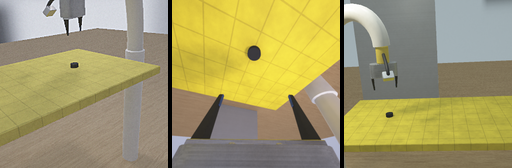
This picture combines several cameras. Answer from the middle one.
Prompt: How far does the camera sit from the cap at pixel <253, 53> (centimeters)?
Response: ~19.1 centimeters

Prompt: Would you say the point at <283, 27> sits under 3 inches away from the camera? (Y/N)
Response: N

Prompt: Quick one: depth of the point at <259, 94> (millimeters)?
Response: ~328 millimeters

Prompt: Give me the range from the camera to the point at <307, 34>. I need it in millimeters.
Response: ~178 millimeters

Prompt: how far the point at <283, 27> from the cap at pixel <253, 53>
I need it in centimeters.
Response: ~8.1 centimeters

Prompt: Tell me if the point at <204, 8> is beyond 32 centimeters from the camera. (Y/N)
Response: N

